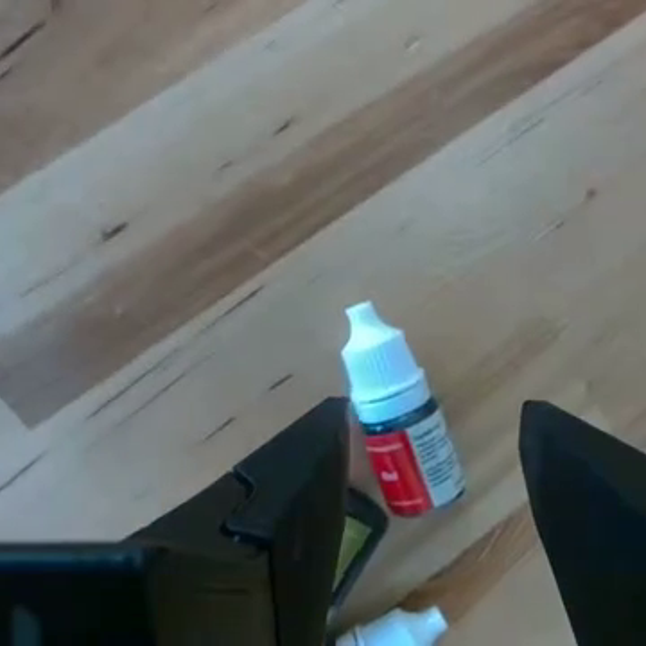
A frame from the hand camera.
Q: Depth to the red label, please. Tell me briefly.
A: Looks like 12.6 cm.
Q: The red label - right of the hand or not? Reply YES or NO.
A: NO
